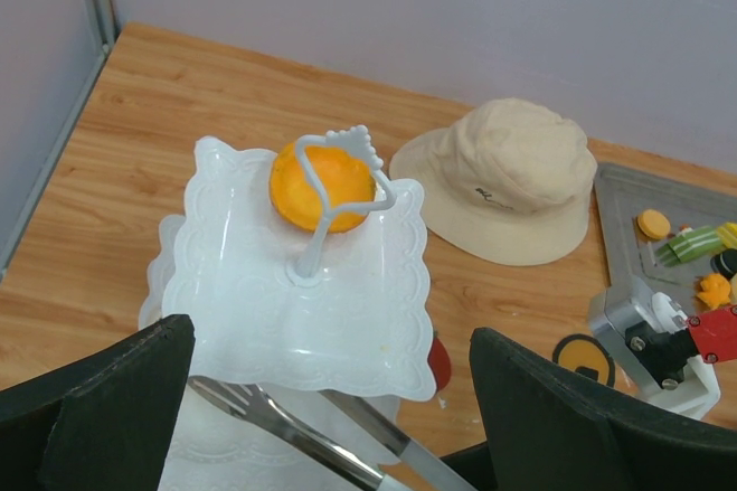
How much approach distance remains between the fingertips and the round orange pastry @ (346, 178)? 5.4 in more.
